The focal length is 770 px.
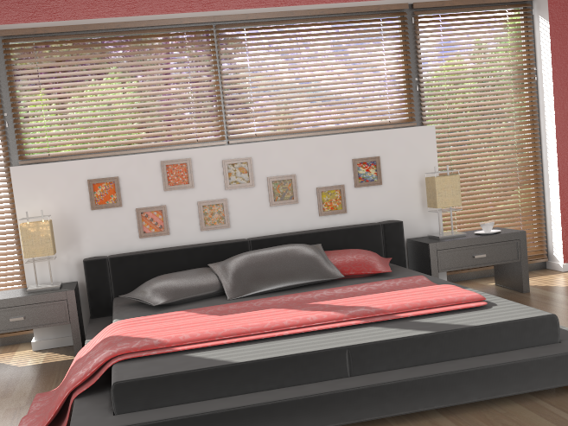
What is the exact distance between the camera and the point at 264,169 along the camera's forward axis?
5240 millimetres

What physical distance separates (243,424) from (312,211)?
8.85 feet

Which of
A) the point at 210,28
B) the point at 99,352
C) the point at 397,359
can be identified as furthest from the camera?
the point at 210,28

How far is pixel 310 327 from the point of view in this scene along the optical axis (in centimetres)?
332

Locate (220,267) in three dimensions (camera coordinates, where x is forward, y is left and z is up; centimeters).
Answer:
(460, 39, -33)

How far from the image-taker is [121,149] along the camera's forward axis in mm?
5288

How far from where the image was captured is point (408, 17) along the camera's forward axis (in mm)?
5733

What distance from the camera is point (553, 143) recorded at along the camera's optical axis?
584 centimetres

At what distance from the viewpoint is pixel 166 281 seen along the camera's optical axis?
4418mm

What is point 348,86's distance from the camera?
563 cm

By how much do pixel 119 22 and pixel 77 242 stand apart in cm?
152

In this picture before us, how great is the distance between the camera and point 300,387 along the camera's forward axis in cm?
293

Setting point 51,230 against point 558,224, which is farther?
point 558,224

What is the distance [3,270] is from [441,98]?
3372 millimetres

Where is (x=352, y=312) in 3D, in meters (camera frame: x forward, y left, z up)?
(3.42, -0.31, -0.45)

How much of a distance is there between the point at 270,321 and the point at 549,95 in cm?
349

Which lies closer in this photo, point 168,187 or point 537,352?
point 537,352

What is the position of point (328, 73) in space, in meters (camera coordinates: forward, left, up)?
(5.59, -0.32, 1.00)

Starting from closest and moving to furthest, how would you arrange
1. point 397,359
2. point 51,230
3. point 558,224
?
point 397,359 < point 51,230 < point 558,224

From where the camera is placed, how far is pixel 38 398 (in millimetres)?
3755

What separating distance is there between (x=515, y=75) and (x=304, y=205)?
200 cm

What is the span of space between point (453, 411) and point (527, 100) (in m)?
3.54

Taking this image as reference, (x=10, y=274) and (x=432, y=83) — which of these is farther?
(x=432, y=83)
